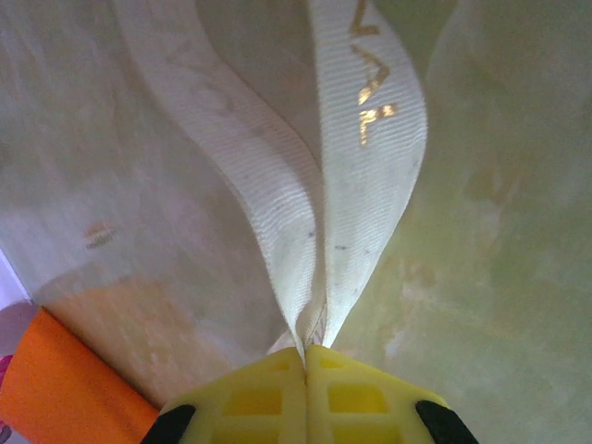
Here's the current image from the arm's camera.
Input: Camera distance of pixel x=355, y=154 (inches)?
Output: ~3 inches
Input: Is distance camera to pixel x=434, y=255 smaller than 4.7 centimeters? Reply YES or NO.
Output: NO
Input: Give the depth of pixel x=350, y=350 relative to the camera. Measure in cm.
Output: ~13 centimeters
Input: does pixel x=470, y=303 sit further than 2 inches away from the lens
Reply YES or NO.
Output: YES
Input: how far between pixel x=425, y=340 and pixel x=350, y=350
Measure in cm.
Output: ~3 centimeters
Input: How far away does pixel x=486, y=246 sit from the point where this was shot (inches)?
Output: ~3 inches
